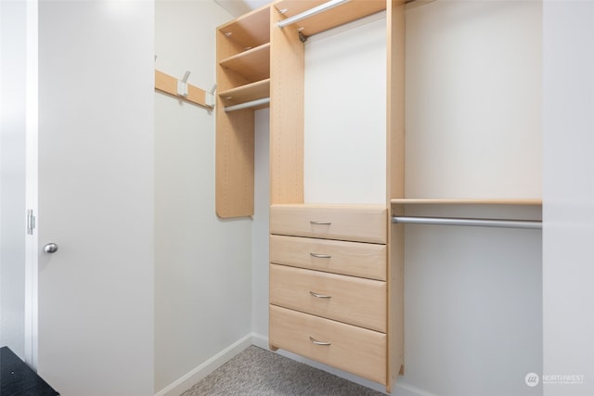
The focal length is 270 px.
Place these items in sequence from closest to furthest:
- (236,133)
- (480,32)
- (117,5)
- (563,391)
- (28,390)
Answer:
(563,391)
(28,390)
(117,5)
(480,32)
(236,133)

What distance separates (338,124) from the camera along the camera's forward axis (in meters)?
1.70

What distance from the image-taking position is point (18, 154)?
0.88m

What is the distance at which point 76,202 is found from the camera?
910 mm

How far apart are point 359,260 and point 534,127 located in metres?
0.99

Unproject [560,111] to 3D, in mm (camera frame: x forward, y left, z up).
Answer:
(329, -321, 105)

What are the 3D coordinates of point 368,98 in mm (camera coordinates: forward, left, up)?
(1596, -426, 588)

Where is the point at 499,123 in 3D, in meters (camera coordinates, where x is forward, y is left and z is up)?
(1.29, -0.97, 0.35)

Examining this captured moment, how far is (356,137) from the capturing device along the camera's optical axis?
164cm

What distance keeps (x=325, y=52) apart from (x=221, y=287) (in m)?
1.74

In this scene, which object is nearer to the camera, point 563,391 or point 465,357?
point 563,391

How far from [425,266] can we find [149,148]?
1.49 meters

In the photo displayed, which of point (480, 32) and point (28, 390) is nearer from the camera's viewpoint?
point (28, 390)

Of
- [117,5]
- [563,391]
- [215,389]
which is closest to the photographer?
[563,391]

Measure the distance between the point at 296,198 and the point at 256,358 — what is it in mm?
1210

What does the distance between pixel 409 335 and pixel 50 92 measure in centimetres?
191

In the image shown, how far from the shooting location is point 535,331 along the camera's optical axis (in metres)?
1.24

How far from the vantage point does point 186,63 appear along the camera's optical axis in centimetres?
165

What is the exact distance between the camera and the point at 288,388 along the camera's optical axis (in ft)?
5.35

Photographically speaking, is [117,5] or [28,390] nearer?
[28,390]

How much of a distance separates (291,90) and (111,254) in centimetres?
130

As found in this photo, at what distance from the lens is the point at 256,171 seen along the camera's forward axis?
6.97 feet

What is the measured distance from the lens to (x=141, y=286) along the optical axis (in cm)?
110
